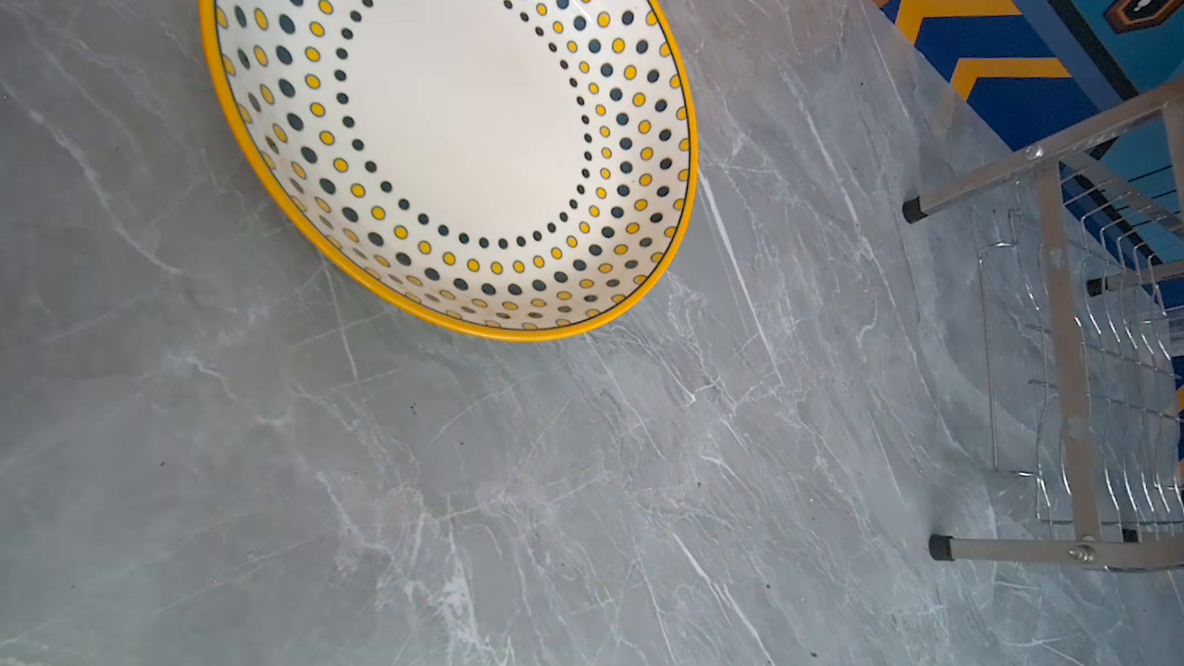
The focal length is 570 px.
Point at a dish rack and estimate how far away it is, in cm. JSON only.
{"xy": [1123, 504], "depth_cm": 53.8}
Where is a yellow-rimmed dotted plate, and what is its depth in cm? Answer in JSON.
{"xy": [451, 76], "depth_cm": 24.1}
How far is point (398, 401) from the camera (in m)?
0.22
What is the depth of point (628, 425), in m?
0.28
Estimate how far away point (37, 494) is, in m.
0.17
